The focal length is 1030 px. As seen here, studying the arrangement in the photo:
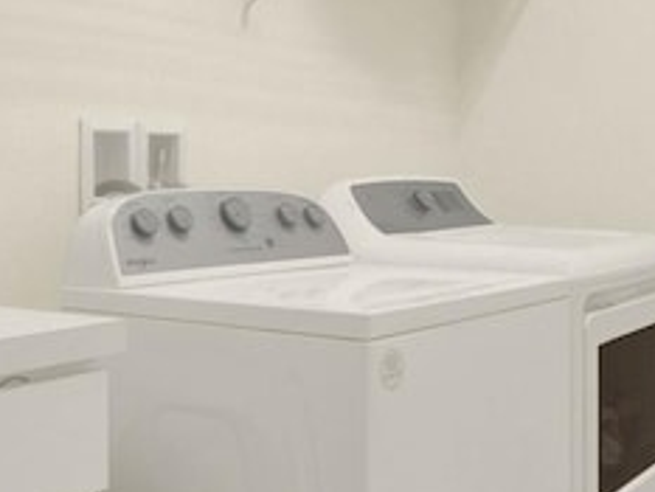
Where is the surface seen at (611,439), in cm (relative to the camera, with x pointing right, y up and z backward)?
(51, -35, -186)

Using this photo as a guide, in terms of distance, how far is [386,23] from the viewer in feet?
8.17

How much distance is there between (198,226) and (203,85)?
42cm

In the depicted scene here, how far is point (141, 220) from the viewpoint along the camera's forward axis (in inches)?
60.6

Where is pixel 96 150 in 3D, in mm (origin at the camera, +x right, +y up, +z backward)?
(-387, 163, -1747)

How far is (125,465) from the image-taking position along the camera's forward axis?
1493mm

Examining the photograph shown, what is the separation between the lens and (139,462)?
4.83 feet

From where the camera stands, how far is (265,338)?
4.34ft

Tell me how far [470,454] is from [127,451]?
48cm

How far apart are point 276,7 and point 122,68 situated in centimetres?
47

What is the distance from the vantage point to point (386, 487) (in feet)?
4.15

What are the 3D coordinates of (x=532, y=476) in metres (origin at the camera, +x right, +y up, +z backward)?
(0.31, -0.34, -1.55)

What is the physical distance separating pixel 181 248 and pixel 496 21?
57.3 inches

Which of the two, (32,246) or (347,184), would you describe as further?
(347,184)

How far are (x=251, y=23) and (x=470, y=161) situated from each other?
92cm

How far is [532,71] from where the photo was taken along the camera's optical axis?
2.65 m

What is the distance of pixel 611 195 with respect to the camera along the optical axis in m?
2.54

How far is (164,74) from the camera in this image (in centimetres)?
187

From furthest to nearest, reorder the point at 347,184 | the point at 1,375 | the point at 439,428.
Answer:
the point at 347,184 > the point at 439,428 > the point at 1,375

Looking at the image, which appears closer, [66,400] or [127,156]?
[66,400]

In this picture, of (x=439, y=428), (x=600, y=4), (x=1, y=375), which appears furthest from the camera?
(x=600, y=4)

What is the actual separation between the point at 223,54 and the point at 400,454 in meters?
0.99
